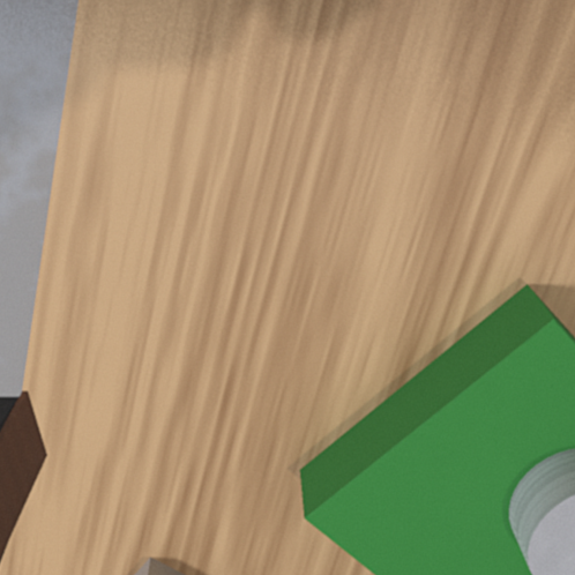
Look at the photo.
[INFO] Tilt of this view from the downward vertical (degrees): 25°
